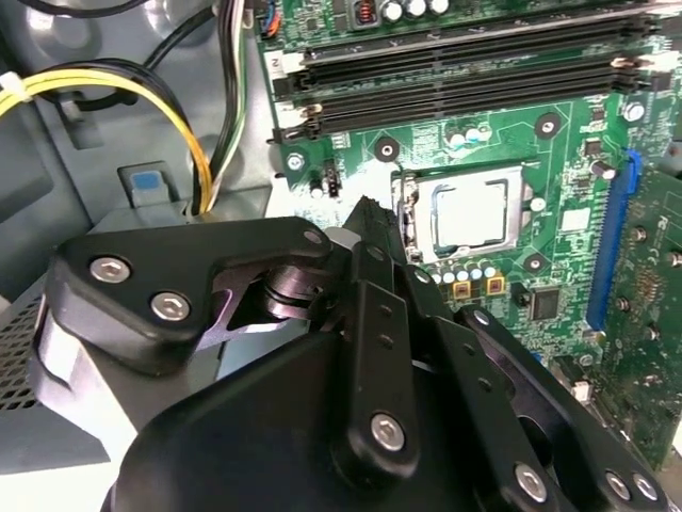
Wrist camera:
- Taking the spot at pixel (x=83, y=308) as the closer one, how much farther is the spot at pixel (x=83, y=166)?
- About 14.1 cm.
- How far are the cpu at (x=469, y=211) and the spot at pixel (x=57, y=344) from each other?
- About 18.2 cm.
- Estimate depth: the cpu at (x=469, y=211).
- About 20.9 cm.
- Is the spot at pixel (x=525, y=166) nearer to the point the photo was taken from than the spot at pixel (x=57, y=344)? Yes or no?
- No.
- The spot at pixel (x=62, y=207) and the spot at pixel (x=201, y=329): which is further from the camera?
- The spot at pixel (x=62, y=207).
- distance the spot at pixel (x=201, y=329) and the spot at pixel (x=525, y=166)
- About 18.3 cm.
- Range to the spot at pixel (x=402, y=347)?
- About 8.5 cm.
